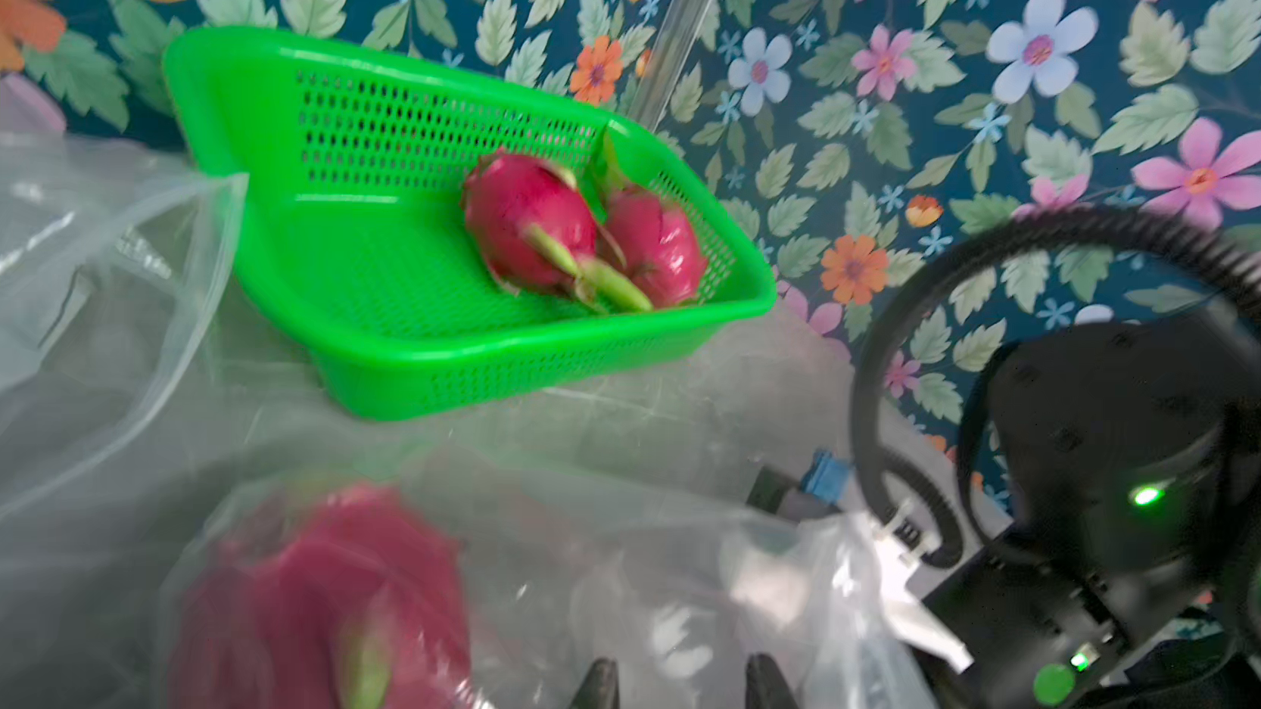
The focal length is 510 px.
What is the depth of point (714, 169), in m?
0.744
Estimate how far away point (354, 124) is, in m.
0.371
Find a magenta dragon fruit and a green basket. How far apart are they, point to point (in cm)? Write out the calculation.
Magenta dragon fruit: at (526, 212), depth ≈ 36.9 cm
Green basket: at (359, 133), depth ≈ 37.6 cm
Difference across the image ≈ 13.9 cm
Depth difference = 37.6 - 36.9 = 0.7 cm
Distance = sqrt(difference across the image^2 + depth difference^2) = sqrt(13.9^2 + 0.7^2) = 13.9 cm
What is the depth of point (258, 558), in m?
0.164
